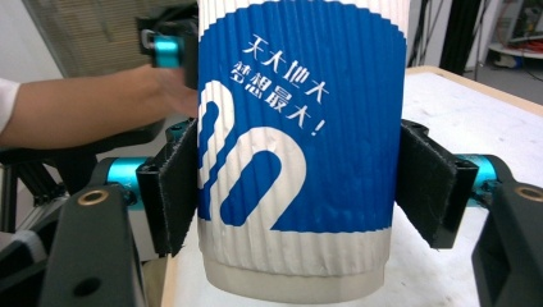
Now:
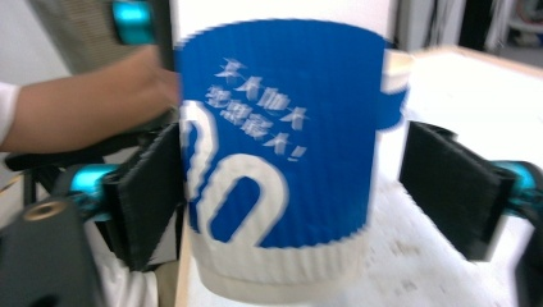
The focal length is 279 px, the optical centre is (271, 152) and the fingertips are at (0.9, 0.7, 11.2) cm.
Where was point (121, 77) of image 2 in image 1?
[127, 84]
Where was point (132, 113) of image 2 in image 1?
[136, 117]
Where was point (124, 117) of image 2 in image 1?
[128, 120]
